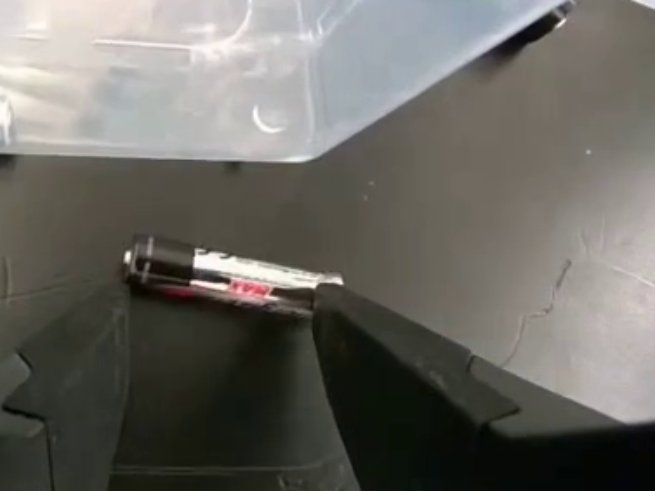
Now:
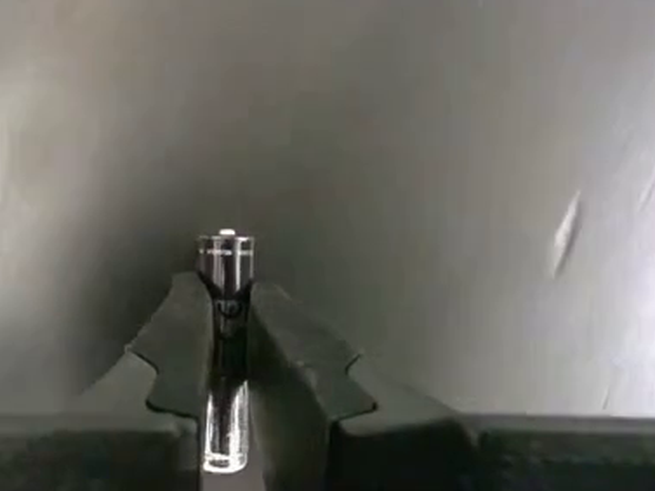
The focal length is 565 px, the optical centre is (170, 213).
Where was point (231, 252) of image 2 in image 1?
moved
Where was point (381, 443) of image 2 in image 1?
on the gripper
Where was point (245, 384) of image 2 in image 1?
on the gripper
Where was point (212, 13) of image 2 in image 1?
[76, 284]
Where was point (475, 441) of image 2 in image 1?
on the gripper
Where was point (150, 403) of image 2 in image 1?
on the gripper
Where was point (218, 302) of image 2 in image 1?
on the gripper
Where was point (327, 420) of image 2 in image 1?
on the gripper
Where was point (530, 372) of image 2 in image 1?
out of view
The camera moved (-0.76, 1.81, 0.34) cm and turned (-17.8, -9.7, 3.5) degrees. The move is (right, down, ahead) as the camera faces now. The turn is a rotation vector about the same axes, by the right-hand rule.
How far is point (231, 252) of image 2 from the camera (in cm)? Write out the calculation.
Same point in image 1: it moved, so can't triangulate
Depth ~ 10.3 cm
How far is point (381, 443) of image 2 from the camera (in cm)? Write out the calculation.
Same point in image 1: it moves with the camera, so can't triangulate
Depth ~ 4.7 cm
